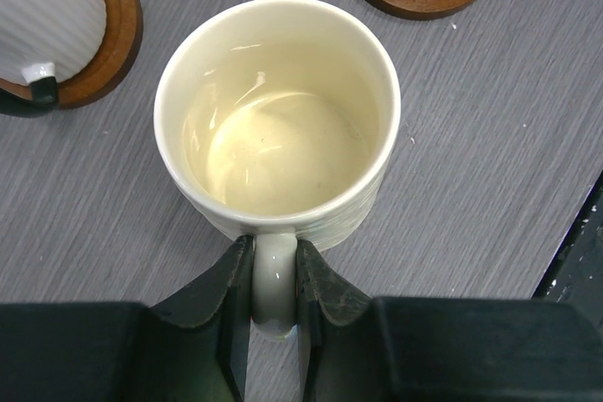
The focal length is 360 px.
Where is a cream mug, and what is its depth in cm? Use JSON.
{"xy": [275, 159], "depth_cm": 18.4}
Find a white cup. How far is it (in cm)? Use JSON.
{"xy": [260, 23], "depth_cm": 14.3}
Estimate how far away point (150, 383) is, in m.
0.04
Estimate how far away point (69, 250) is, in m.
0.23
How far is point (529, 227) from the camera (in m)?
0.23
